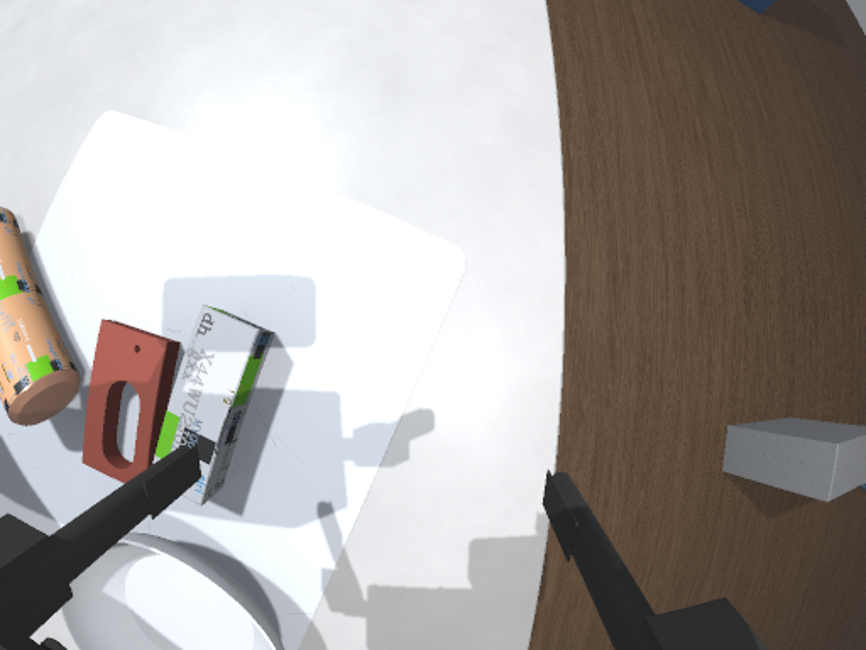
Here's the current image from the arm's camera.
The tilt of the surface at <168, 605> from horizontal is 0 deg.
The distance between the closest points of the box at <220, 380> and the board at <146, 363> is 10 mm.
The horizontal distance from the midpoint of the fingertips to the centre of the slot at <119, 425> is 137 mm.
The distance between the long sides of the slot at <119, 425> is 23 mm.
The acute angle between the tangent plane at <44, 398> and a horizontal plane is 89 deg.
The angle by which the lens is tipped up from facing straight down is 8 deg.
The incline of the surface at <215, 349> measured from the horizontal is 0 deg.
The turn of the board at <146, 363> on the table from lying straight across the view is 76 deg.
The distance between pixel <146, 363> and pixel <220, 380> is 54 mm.
